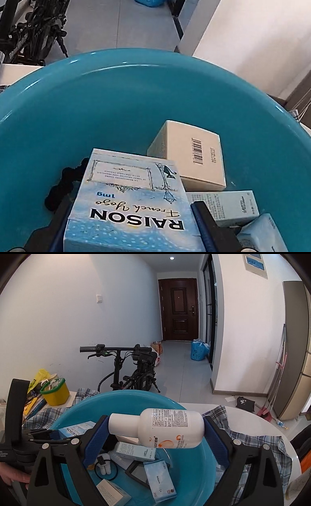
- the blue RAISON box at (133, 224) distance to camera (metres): 0.09
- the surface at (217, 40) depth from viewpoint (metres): 1.46
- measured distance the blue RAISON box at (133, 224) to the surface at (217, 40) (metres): 1.54
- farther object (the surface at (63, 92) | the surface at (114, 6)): surface at (114, 6)
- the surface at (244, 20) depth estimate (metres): 1.34
